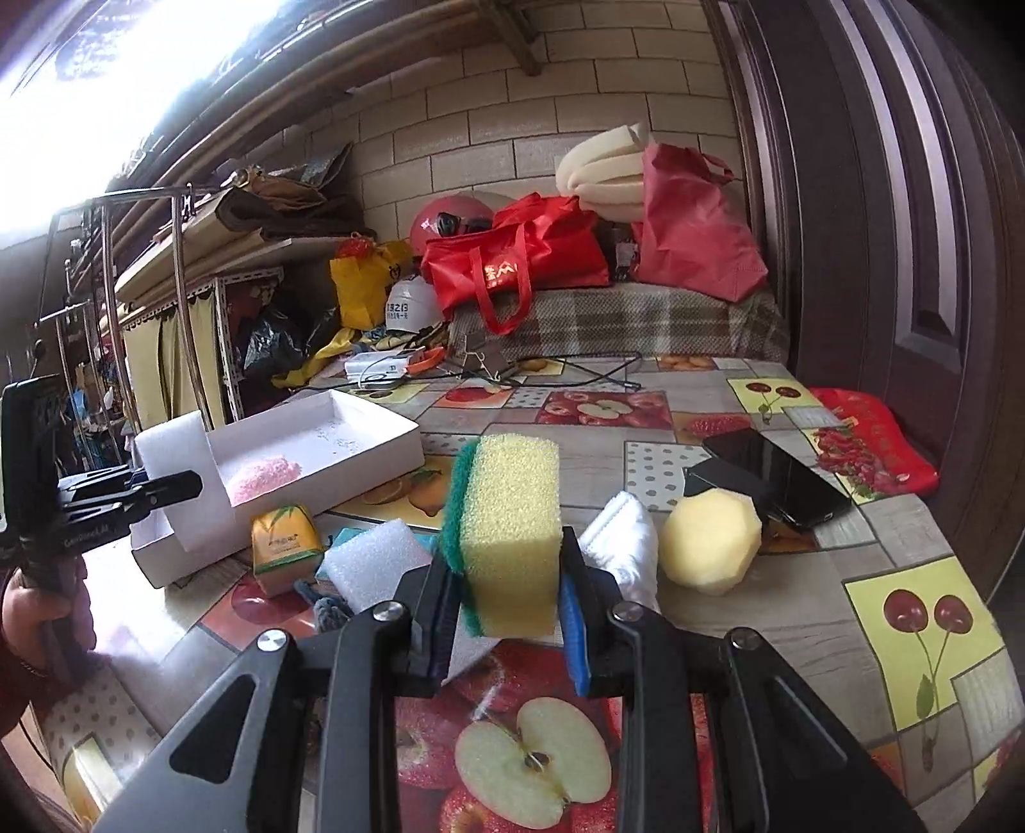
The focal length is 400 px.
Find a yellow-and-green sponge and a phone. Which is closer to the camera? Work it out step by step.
Yellow-and-green sponge: at (508, 531), depth ~ 9.0 cm
Phone: at (779, 473), depth ~ 29.2 cm
Depths: 9.0 < 29.2
Closer: yellow-and-green sponge
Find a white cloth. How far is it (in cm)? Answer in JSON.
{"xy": [625, 551], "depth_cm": 19.9}
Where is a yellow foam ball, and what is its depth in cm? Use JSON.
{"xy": [712, 537], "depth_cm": 20.2}
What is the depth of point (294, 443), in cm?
46.7
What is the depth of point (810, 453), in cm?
32.3
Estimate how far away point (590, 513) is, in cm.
29.9
